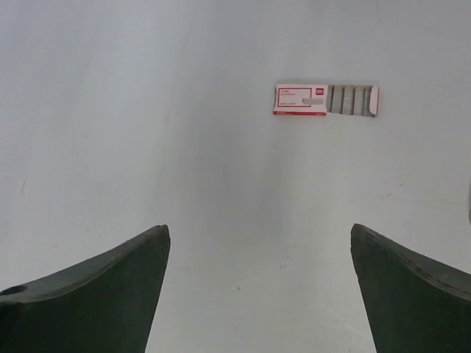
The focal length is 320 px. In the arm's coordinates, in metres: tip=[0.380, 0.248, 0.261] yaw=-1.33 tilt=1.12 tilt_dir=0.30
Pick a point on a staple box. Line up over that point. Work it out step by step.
Staple box: pixel (326, 100)
Spot straight below the gripper: (288, 253)
Gap right in the picture ≈ 0.054 m
Gap up in the picture ≈ 0.190 m
Picture right, in the arm's axes = (cos(yaw), sin(yaw)) = (cos(-1.33), sin(-1.33)) = (0.238, -0.971)
Picture up, in the arm's axes = (-sin(yaw), cos(yaw)) = (0.971, 0.238)
Move = gap right × picture right + gap up × picture up = 0.054 × (0.238, -0.971) + 0.190 × (0.971, 0.238) = (0.197, -0.007) m
Target = tip + move = (0.380, 0.248) + (0.197, -0.007) = (0.577, 0.241) m
Distance to move = √(0.197² + (-0.007)²) = 0.197 m
Lined up already (within 0.02 m)? 0.197 ≥ 0.02, so no
